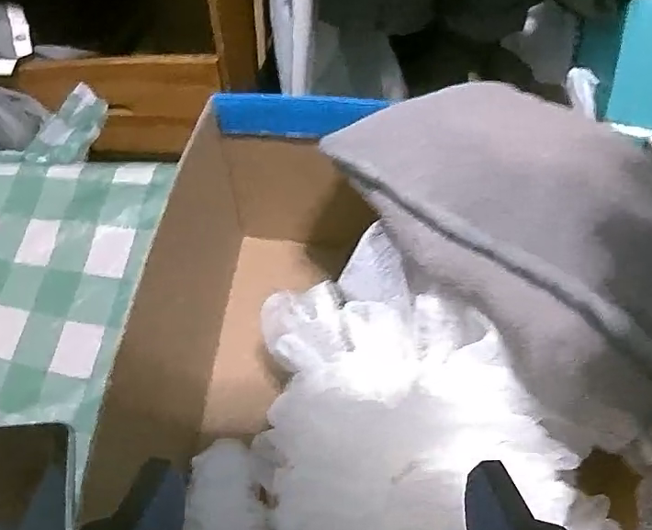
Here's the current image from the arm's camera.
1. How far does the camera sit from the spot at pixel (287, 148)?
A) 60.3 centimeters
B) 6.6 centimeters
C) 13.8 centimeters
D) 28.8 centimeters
D
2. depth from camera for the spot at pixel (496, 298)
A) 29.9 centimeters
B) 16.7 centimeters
B
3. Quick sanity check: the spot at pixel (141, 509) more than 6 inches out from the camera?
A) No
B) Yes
A
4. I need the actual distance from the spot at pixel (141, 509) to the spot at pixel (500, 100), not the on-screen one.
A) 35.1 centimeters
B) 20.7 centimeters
B
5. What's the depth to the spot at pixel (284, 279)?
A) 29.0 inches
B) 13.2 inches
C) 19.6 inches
B
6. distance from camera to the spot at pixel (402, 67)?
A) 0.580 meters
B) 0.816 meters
B
